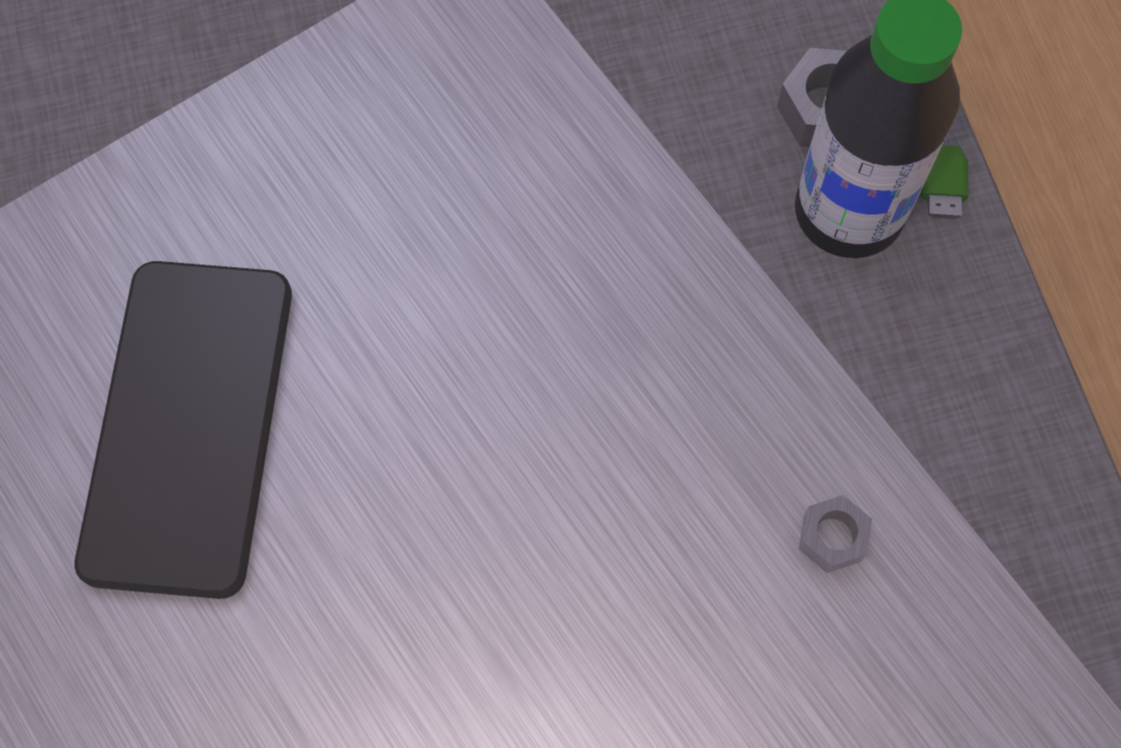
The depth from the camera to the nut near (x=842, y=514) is 61.7 cm.
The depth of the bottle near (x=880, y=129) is 56.8 cm.
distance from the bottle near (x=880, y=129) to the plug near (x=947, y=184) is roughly 11.3 cm
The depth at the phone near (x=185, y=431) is 63.3 cm.
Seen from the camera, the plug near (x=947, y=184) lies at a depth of 66.9 cm.
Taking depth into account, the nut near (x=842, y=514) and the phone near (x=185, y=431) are 27.1 cm apart.
